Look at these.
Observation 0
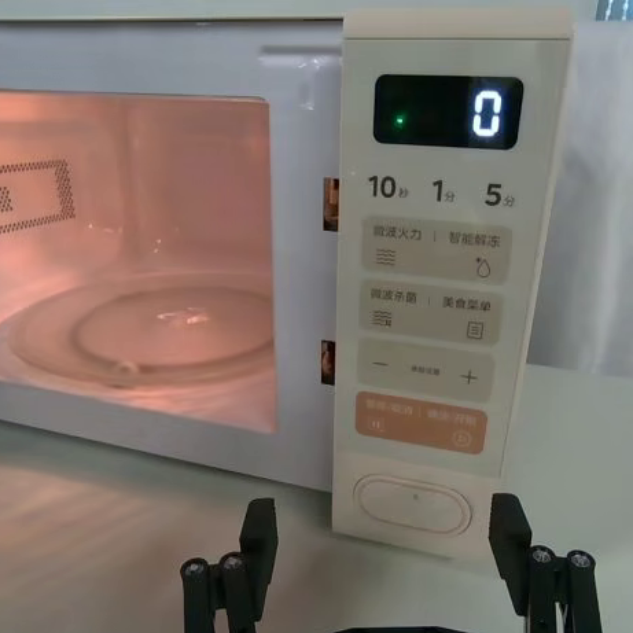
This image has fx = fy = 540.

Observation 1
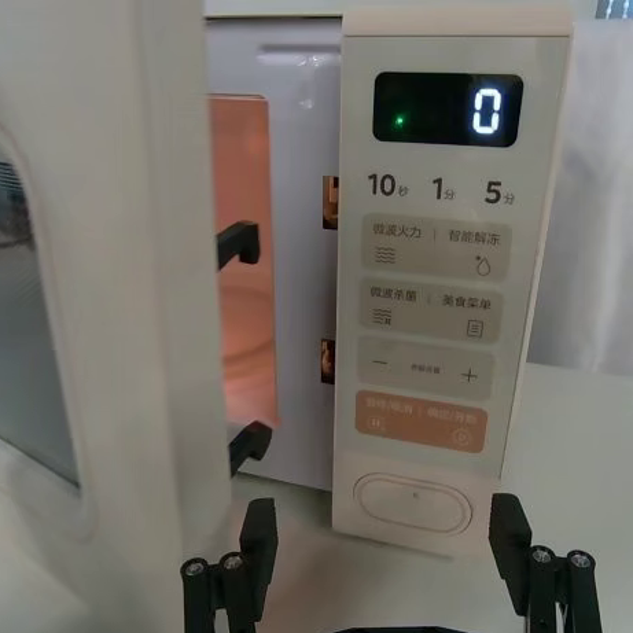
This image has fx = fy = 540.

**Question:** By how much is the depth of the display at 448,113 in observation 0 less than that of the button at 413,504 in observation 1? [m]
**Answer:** 0.067

